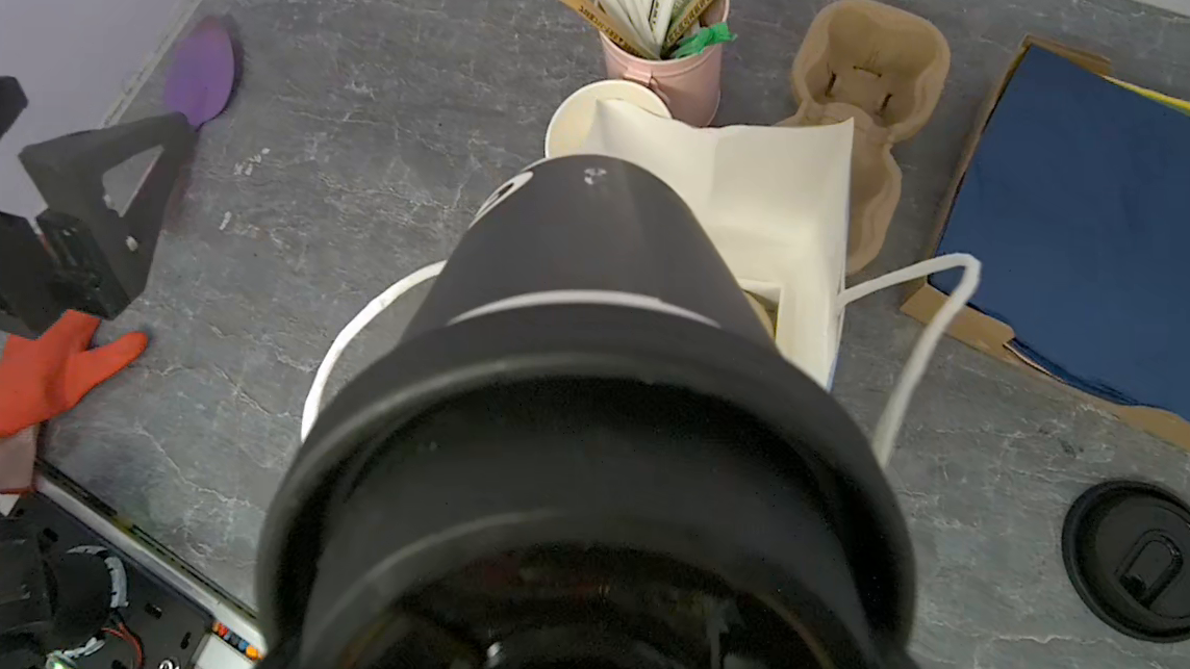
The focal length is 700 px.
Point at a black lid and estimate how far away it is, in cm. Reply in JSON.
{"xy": [1141, 554], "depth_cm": 43.9}
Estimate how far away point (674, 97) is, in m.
0.524
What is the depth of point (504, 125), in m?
0.619
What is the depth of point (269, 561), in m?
0.083
